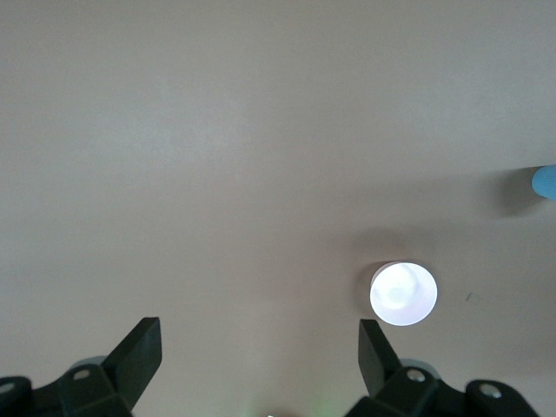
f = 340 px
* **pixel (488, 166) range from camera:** 592 mm
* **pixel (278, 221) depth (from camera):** 623 mm
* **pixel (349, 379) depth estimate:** 672 mm
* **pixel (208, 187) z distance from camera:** 617 mm
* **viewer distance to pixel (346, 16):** 559 mm
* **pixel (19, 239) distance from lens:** 647 mm
